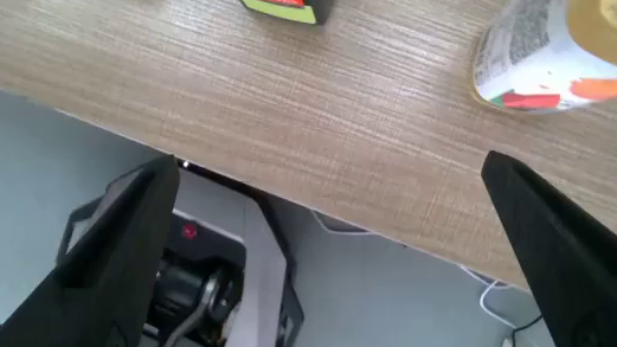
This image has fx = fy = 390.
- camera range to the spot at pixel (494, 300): 95.9 cm
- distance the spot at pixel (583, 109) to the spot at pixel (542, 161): 4.4 cm
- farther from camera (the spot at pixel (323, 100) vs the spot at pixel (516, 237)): The spot at pixel (323, 100)
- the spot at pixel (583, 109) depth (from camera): 27.1 cm
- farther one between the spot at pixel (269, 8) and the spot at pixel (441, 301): The spot at pixel (441, 301)
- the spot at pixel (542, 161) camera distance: 27.3 cm
